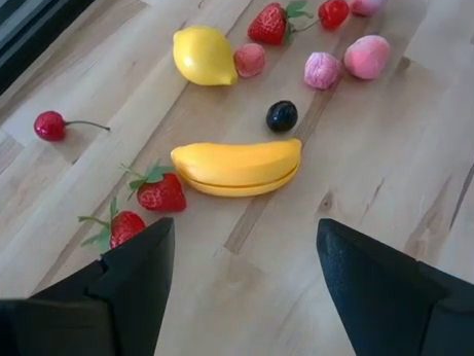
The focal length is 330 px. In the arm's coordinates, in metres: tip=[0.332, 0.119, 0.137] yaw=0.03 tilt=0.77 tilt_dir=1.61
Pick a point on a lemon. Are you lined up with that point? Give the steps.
Lemon: pixel (201, 45)
Spot straight below the gripper: (233, 280)
Offset right in the picture ≈ -0.023 m
Offset up in the picture ≈ 0.164 m
Picture right, in the arm's axes = (cos(yaw), sin(yaw)) = (cos(0.03), sin(0.03)) = (1.000, 0.030)
Picture up, in the arm's axes = (-sin(yaw), cos(yaw)) = (-0.030, 1.000)
Move = offset right · picture right + offset up · picture up = -0.023 · (1.000, 0.030) + 0.164 · (-0.030, 1.000) = (-0.028, 0.163) m
Target = tip + move = (0.332, 0.119) + (-0.028, 0.163) = (0.304, 0.282) m
Length of the move = √((-0.028)² + 0.163²) = 0.165 m
Lined up (within 0.02 m)? 0.165 ≥ 0.02, so no
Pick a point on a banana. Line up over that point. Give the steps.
Banana: pixel (226, 170)
Spot straight below the gripper: (233, 280)
Offset right in the picture ≈ -0.004 m
Offset up in the picture ≈ 0.067 m
Picture right, in the arm's axes = (cos(yaw), sin(yaw)) = (cos(0.03), sin(0.03)) = (1.000, 0.030)
Picture up, in the arm's axes = (-sin(yaw), cos(yaw)) = (-0.030, 1.000)
Move = offset right · picture right + offset up · picture up = -0.004 · (1.000, 0.030) + 0.067 · (-0.030, 1.000) = (-0.006, 0.067) m
Target = tip + move = (0.332, 0.119) + (-0.006, 0.067) = (0.326, 0.186) m
Length of the move = √((-0.006)² + 0.067²) = 0.067 m
Lined up before moving (within 0.02 m)? 0.067 ≥ 0.02, so no
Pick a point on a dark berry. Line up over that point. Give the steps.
Dark berry: pixel (283, 113)
Spot straight below the gripper: (233, 280)
Offset right in the picture ≈ 0.038 m
Offset up in the picture ≈ 0.116 m
Picture right, in the arm's axes = (cos(yaw), sin(yaw)) = (cos(0.03), sin(0.03)) = (1.000, 0.030)
Picture up, in the arm's axes = (-sin(yaw), cos(yaw)) = (-0.030, 1.000)
Move = offset right · picture right + offset up · picture up = 0.038 · (1.000, 0.030) + 0.116 · (-0.030, 1.000) = (0.035, 0.117) m
Target = tip + move = (0.332, 0.119) + (0.035, 0.117) = (0.367, 0.236) m
Length of the move = √(0.035² + 0.117²) = 0.122 m
Lined up before moving (within 0.02 m)? 0.122 ≥ 0.02, so no
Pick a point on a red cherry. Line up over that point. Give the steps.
Red cherry: pixel (333, 9)
Spot straight below the gripper: (233, 280)
Offset right in the picture ≈ 0.090 m
Offset up in the picture ≈ 0.217 m
Picture right, in the arm's axes = (cos(yaw), sin(yaw)) = (cos(0.03), sin(0.03)) = (1.000, 0.030)
Picture up, in the arm's axes = (-sin(yaw), cos(yaw)) = (-0.030, 1.000)
Move = offset right · picture right + offset up · picture up = 0.090 · (1.000, 0.030) + 0.217 · (-0.030, 1.000) = (0.083, 0.220) m
Target = tip + move = (0.332, 0.119) + (0.083, 0.220) = (0.415, 0.339) m
Length of the move = √(0.083² + 0.220²) = 0.235 m
Lined up before moving (within 0.02 m)? 0.235 ≥ 0.02, so no
